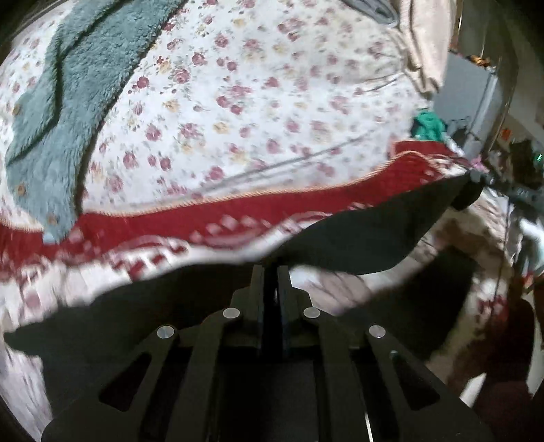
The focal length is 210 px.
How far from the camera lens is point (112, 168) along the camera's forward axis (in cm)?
28.1

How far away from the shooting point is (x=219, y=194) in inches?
15.03

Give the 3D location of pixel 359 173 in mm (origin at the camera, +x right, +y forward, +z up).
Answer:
(217, 488, 118)

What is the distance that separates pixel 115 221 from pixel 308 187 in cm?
39.2

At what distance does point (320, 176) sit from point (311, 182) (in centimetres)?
2.4

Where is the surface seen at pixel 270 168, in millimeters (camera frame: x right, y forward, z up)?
(-2, 393, 99)

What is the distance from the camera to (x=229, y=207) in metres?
0.357

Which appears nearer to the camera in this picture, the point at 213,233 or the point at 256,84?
the point at 213,233

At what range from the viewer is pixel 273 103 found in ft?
1.234

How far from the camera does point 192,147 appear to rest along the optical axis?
1.081 ft

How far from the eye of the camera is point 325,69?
39.9 cm

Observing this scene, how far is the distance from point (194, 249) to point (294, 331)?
0.744 ft

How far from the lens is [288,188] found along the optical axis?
435 mm

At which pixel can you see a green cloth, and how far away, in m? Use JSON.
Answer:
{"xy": [428, 127], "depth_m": 0.509}

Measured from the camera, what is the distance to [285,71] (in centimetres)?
37.1

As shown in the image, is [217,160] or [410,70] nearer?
[217,160]

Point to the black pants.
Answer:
(357,238)

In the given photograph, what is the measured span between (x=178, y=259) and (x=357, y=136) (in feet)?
1.495

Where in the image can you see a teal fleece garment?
[65,101]

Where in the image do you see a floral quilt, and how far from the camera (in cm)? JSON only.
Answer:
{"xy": [254, 101], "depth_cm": 36.1}
